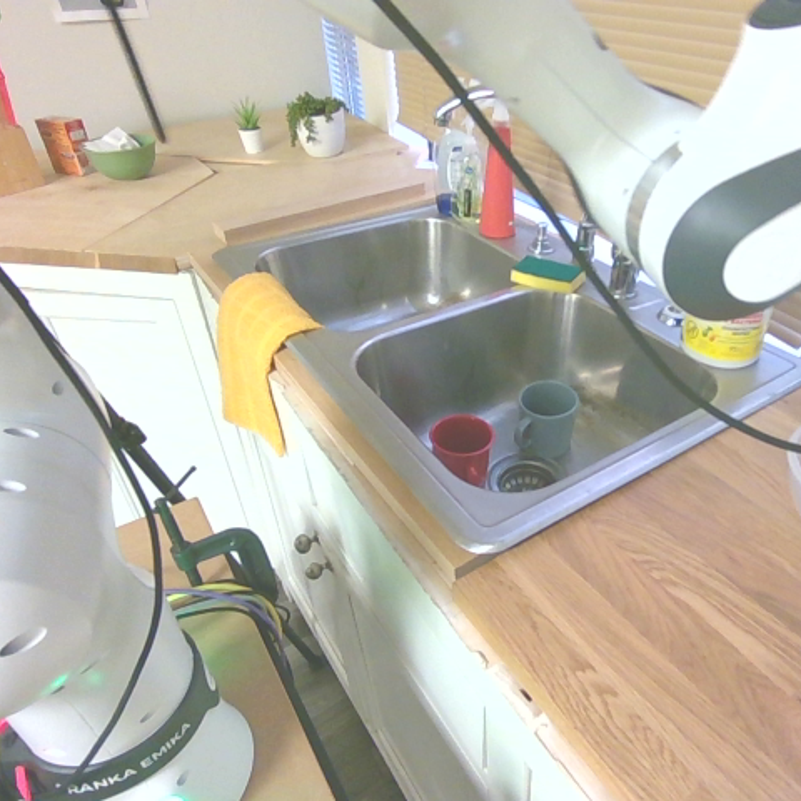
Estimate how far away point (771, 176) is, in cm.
30.8
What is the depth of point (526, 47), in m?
0.35
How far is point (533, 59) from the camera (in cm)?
36.0
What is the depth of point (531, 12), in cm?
34.0
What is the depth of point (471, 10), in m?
0.27
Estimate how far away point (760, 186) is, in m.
0.31
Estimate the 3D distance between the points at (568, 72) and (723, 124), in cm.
10.1
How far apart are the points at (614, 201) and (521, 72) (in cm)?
8.8
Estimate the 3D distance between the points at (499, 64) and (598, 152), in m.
0.09
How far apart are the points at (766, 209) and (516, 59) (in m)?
0.16
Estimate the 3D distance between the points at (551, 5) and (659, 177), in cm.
10.8
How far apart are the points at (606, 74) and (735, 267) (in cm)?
14.6
